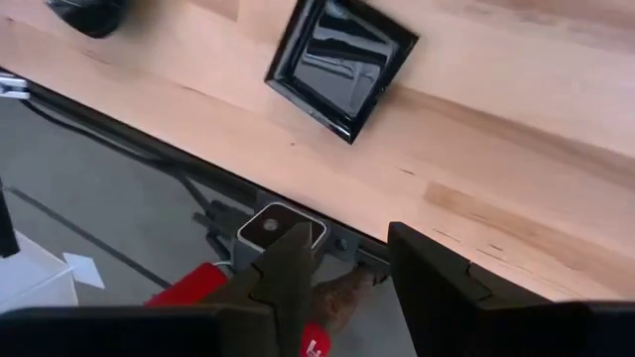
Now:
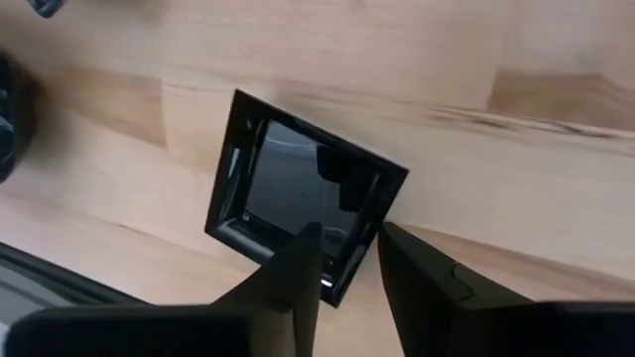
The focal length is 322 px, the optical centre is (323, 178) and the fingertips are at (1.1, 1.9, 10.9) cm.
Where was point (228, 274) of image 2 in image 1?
[270, 130]
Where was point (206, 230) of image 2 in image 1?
[265, 81]
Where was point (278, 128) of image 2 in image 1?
[332, 6]
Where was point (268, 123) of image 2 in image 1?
[326, 2]
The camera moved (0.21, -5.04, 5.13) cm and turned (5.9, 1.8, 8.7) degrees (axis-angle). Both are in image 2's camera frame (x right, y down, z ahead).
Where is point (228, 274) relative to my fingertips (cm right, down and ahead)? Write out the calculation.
Match in image 1: (270, 130)
Lens distortion: small
With the camera's turn undone = (270, 130) rotated by (-5.9, -1.8, -8.7) degrees = (256, 172)
Shift in y = 172 - 274 = -102 px
Pixels from centre = 172 - 178 = -6 px
Depth = (focal length * move down - pixels from centre * move ahead) / shift = (322 * (-5.04) - (-6) * 5.13) / (-102) = (-1622.88 - (-30.78)) / (-102) = -1592.1 / (-102) = 15.6 cm
Right of the camera = (x - centre x) * depth / focal length = (228 - 323) * 15.6 / 322 = -4.6 cm
Down from the camera = (y - centre y) * depth / focal length = (274 - 178) * 15.6 / 322 = 4.7 cm
Offset = (right, down, depth) - fingertips = (-4.6, 4.7, 15.6) - (1.1, 1.9, 10.9) = (-5.7, 2.8, 4.7) cm
Between the fingers? no
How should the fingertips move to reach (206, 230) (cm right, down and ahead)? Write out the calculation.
Match in image 1: (265, 81)
Lens distortion: small
With the camera's turn undone = (265, 81) rotated by (-5.9, -1.8, -8.7) degrees = (245, 126)
Shift in y = 126 - 230 = -104 px
Pixels from centre = 126 - 178 = -52 px
Depth = (focal length * move down - pixels from centre * move ahead) / shift = (322 * (-5.04) - (-52) * 5.13) / (-104) = (-1622.88 - (-266.76)) / (-104) = -1356.12 / (-104) = 13.0 cm
Right of the camera = (x - centre x) * depth / focal length = (206 - 323) * 13.0 / 322 = -4.7 cm
Down from the camera = (y - centre y) * depth / focal length = (230 - 178) * 13.0 / 322 = 2.1 cm
Offset = (right, down, depth) - fingertips = (-4.7, 2.1, 13.0) - (1.1, 1.9, 10.9) = (-5.8, 0.2, 2.1) cm
Between the fingers? no
